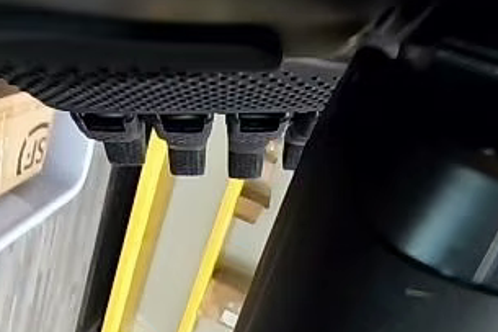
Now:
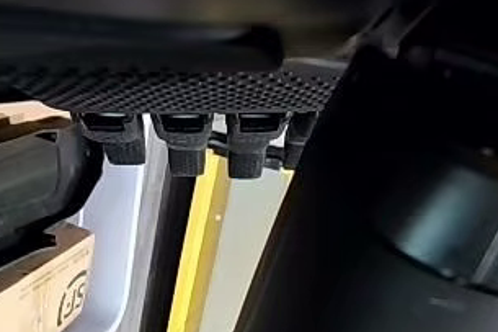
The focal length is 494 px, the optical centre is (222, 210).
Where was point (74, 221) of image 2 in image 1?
hidden
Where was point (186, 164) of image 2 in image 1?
on the gripper
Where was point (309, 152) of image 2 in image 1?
on the gripper
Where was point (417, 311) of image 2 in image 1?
on the gripper
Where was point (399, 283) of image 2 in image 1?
on the gripper
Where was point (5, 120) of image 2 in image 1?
out of view
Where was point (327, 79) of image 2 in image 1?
on the gripper
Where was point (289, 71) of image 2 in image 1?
on the gripper
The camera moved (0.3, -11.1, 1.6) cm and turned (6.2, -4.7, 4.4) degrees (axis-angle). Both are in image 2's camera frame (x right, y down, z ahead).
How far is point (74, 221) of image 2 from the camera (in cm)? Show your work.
Match in image 1: hidden, so can't triangulate
Estimated depth ≈ 71.4 cm
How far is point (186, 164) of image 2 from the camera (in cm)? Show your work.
Match in image 1: it moves with the camera, so can't triangulate
Estimated depth ≈ 16.7 cm
